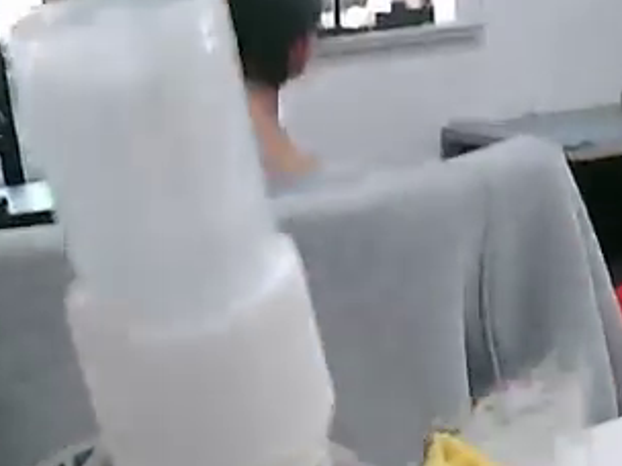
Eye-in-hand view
Which is closer: the bottle at 187,287, the surface at 377,379? Answer in a sentence.
Answer:
The bottle at 187,287 is closer.
which is deeper the surface at 537,62 or the surface at 543,344
Tell me briefly.
Answer:
The surface at 537,62, by depth.
Find the real distance, not the image one, between the surface at 512,50 and the bottle at 187,287. Report lengths in inches. Tell me briefly.
Answer:
roughly 104.1 in
Along the viewing direction, how far away is the surface at 134,164 (inches)? Tell me briefly.
Answer:
Roughly 3.1 in.
Depth difference? the surface at 512,50 vs. the surface at 269,379. Report lengths in inches. Tell me briefly.
Answer:
About 99.5 in further away.
Under 9.2 in from the camera, the surface at 11,462? (Y/N)
Answer:
N
How far apart are the surface at 543,344 and the surface at 11,462 in real space, point to point (inches)? Tell me briefly.
Answer:
Roughly 13.7 in in a straight line.
